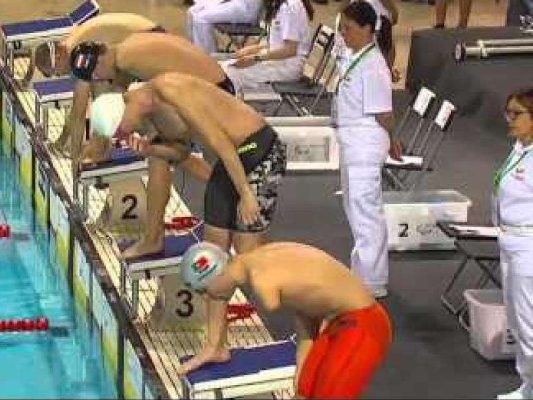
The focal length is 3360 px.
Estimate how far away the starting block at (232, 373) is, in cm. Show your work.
Opposite edges: (182, 380), (295, 363)
Actual size ≈ 36.7 cm
Apparent size = √((295 - 182)² + (380 - 363)²) = 114 px
Distance from the camera = focal length · actual size / apparent size = 3360 · 36.7 / 114 = 1081.7 cm
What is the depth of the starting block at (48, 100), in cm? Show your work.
Opposite edges: (48, 77), (54, 142)
Actual size ≈ 34.9 cm
Apparent size = √((54 - 48)² + (142 - 77)²) = 65 px
Distance from the camera = focal length · actual size / apparent size = 3360 · 34.9 / 65 = 1804.1 cm
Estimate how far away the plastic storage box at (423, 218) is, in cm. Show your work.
Opposite edges: (383, 205), (471, 205)
Actual size ≈ 39.0 cm
Apparent size = 471 - 383 = 88 px
Distance from the camera = focal length · actual size / apparent size = 3360 · 39.0 / 88 = 1489.1 cm
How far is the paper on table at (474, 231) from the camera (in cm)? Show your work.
Opposite edges: (450, 227), (498, 230)
Actual size ≈ 19.3 cm
Apparent size = √((498 - 450)² + (230 - 227)²) = 48 px
Distance from the camera = focal length · actual size / apparent size = 3360 · 19.3 / 48 = 1351.0 cm
